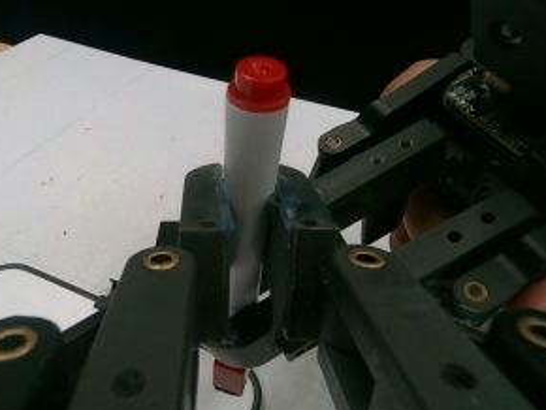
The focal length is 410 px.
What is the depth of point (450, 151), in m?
0.123
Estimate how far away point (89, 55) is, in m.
0.444
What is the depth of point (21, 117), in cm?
34.4
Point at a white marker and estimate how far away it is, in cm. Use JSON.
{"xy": [260, 91], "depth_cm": 7.9}
